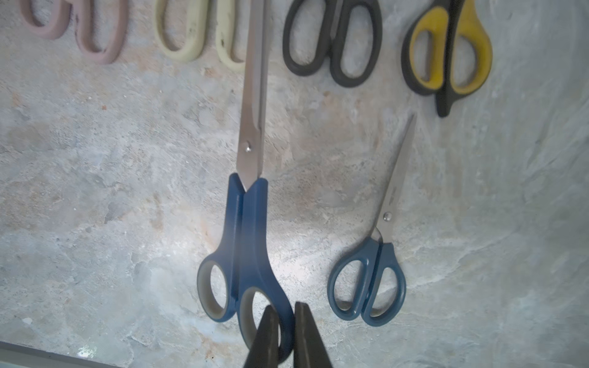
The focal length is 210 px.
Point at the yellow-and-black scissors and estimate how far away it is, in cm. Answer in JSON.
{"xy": [451, 21], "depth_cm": 14.9}
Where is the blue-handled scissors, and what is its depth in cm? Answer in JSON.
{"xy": [375, 252], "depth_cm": 17.3}
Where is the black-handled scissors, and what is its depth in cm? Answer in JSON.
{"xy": [332, 40], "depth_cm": 15.4}
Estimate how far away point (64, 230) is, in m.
0.17
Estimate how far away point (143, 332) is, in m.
0.19
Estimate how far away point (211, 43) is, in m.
0.16
